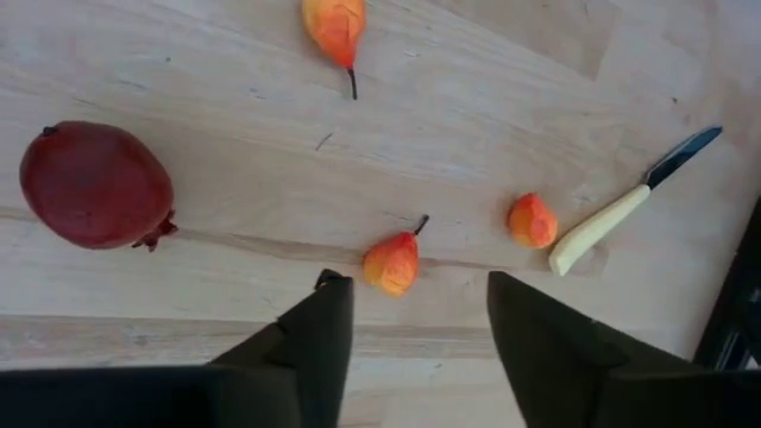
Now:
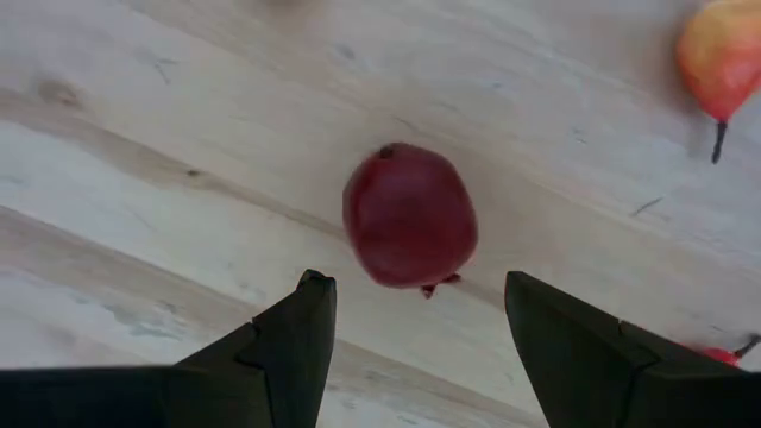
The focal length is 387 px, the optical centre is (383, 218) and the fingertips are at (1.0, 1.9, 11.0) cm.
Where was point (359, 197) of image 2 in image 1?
[32, 176]
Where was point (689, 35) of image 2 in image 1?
[303, 4]
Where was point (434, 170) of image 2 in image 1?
[106, 139]
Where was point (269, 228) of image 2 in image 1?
out of view
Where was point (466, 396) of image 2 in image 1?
[242, 327]
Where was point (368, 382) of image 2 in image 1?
[139, 346]
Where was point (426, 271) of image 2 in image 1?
[126, 229]
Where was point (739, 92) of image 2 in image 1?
[344, 46]
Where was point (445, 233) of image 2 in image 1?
[132, 192]
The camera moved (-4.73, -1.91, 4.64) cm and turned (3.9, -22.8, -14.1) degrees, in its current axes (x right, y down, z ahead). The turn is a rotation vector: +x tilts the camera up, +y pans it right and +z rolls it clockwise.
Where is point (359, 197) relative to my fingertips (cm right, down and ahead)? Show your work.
In image 1: (32, 176)
Lens distortion: small
Without the rotation = (32, 176) rotated by (-3.9, 22.8, 14.1) degrees = (260, 159)
Parallax in x = 260 - 359 = -99 px
Pixels from centre = 260 - 383 = -123 px
Depth = (focal length · move right - pixels from centre · move ahead) / parallax = (387 · (-4.73) - (-123) · 4.64) / (-99) = (-1830.51 - (-570.72)) / (-99) = -1259.79 / (-99) = 12.7 cm
Right of the camera = (x - centre x) · depth / focal length = (359 - 383) · 12.7 / 387 = -0.8 cm
Down from the camera = (y - centre y) · depth / focal length = (197 - 218) · 12.7 / 387 = -0.7 cm
Offset = (right, down, depth) - fingertips = (-0.8, -0.7, 12.7) - (1.0, 1.9, 11.0) = (-1.8, -2.6, 1.7) cm
Between the fingers? no
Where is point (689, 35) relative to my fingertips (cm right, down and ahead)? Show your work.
In image 1: (303, 4)
Lens distortion: small
Without the rotation = (303, 4) rotated by (-3.9, 22.8, 14.1) degrees = (509, 39)
Parallax in x = 509 - 689 = -180 px
Pixels from centre = 509 - 383 = 126 px
Depth = (focal length · move right - pixels from centre · move ahead) / parallax = (387 · (-4.73) - 126 · 4.64) / (-180) = (-1830.51 - 584.64) / (-180) = -2415.15 / (-180) = 13.4 cm
Right of the camera ≈ 10.8 cm
Down from the camera ≈ -6.4 cm
Offset = (right, down, depth) - fingertips = (10.8, -6.4, 13.4) - (1.0, 1.9, 11.0) = (9.8, -8.3, 2.4) cm
Between the fingers? no
